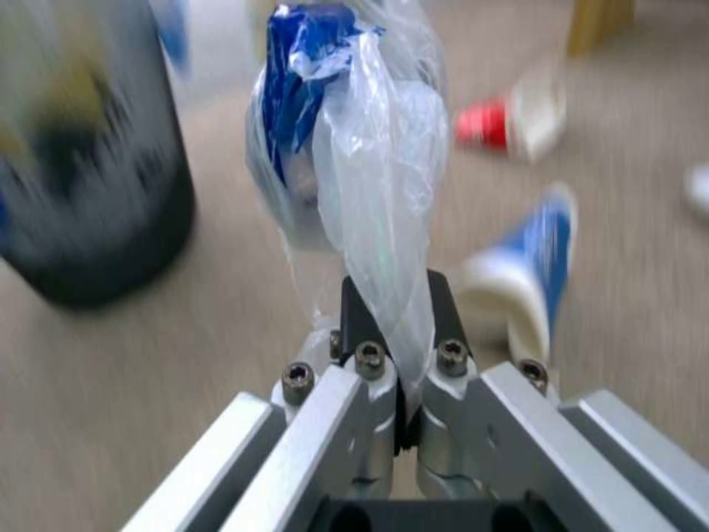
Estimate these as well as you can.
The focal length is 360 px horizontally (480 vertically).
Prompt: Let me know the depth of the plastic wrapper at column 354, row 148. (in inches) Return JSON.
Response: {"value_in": 4.0}

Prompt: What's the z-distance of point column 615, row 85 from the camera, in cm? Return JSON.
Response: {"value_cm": 55.2}

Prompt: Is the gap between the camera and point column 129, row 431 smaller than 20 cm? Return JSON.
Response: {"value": false}

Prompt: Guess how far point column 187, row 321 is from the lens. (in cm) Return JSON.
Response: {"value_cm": 31.8}

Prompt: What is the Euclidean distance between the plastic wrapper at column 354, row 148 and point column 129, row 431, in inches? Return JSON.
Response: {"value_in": 9.8}

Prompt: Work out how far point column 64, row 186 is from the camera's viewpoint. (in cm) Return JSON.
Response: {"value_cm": 27.3}

